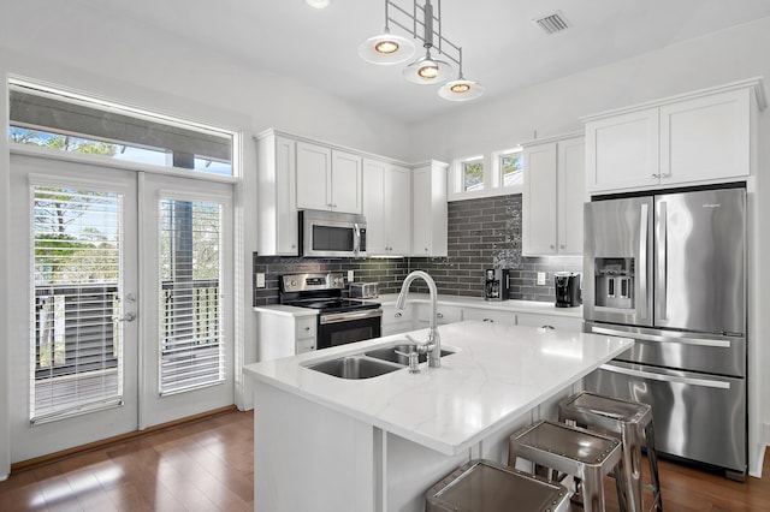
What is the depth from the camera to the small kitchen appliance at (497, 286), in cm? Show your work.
Opposite edges: (497, 268), (498, 300)
Physical size across the line of sight ≈ 32.9 cm
Size in pixels = √((498 − 497)² + (300 − 268)²) = 32 px
Focal length ≈ 450 px
Depth = focal length × physical size / size in pixels = 450 × 32.9 / 32 = 462.7 cm
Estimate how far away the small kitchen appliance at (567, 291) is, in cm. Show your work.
Opposite edges: (567, 271), (567, 307)
Physical size across the line of sight ≈ 31.8 cm
Size in pixels = 307 − 271 = 36 px
Depth = focal length × physical size / size in pixels = 450 × 31.8 / 36 = 397.5 cm
